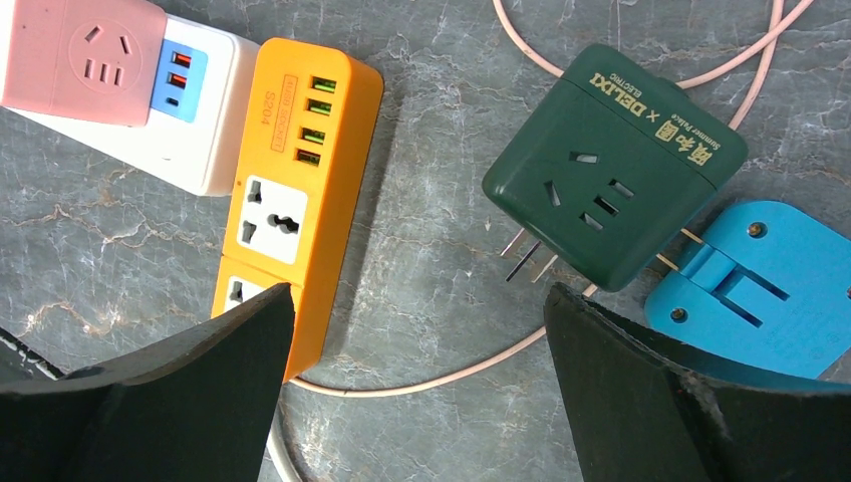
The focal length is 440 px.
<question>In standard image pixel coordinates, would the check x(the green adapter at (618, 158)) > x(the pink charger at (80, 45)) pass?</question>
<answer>Yes</answer>
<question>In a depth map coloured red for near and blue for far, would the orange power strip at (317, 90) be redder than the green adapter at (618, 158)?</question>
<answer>No</answer>
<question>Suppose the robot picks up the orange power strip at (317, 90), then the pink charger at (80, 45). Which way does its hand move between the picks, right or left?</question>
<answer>Left</answer>
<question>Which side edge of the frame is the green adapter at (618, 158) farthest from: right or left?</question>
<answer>Left</answer>
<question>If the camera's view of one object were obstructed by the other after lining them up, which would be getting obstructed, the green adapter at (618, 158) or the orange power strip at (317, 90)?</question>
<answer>The orange power strip</answer>
